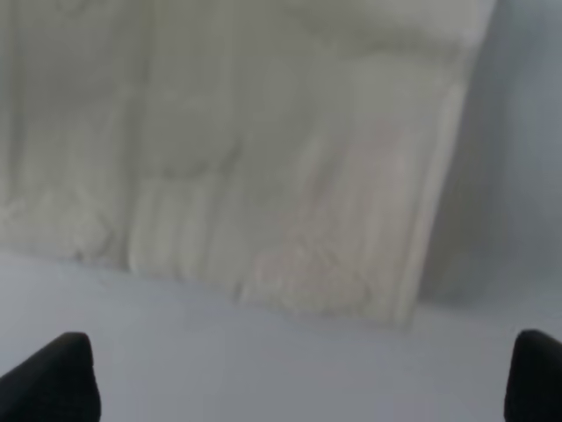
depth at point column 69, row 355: 4.2 in
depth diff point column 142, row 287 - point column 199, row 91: 1.1 in
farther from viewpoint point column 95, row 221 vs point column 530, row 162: Point column 95, row 221
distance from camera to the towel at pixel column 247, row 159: 7.4 in
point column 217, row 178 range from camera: 7.5 in
